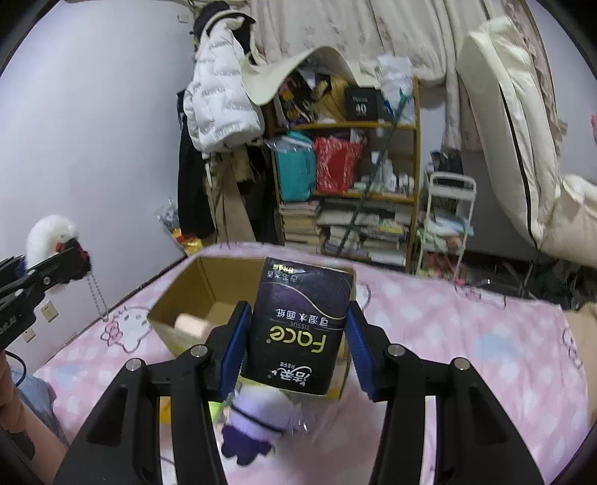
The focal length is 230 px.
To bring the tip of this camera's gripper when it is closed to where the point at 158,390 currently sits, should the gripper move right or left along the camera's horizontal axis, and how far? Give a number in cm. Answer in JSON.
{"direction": "left", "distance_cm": 5.1}

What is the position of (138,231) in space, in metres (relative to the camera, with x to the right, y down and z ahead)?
(-0.864, -0.087, 1.037)

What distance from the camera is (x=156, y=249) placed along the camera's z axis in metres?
1.157

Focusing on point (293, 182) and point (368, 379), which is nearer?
point (368, 379)

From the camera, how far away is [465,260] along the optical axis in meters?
1.114

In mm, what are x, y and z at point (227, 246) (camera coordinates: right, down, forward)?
(-203, -3, 645)

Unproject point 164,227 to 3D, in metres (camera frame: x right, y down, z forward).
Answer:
(-0.769, -0.116, 1.172)

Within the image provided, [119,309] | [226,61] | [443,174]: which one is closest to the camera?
[119,309]

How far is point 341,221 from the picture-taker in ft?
3.587

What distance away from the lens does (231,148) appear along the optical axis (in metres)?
1.048

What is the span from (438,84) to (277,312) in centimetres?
124.8

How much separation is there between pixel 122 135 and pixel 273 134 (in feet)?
2.640

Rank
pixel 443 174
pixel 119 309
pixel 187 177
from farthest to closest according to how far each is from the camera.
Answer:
1. pixel 187 177
2. pixel 443 174
3. pixel 119 309

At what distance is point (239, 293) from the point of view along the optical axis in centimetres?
36.6

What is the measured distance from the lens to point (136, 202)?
39.05 inches

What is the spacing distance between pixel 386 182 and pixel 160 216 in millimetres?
1162

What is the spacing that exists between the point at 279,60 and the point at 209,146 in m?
0.710

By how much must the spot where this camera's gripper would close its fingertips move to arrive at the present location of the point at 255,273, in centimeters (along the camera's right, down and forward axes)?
(-6.3, 0.1, 20.5)

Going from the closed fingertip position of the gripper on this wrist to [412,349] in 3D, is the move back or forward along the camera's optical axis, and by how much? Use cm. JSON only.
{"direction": "forward", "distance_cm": 15.6}

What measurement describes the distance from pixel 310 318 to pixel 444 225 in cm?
90.3

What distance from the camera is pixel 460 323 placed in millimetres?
308

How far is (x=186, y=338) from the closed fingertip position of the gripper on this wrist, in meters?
0.163

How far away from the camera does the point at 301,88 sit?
0.849 metres

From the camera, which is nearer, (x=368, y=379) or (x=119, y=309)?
(x=368, y=379)

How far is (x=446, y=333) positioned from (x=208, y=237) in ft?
3.767

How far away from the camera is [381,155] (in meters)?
0.832

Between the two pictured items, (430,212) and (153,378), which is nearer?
(153,378)
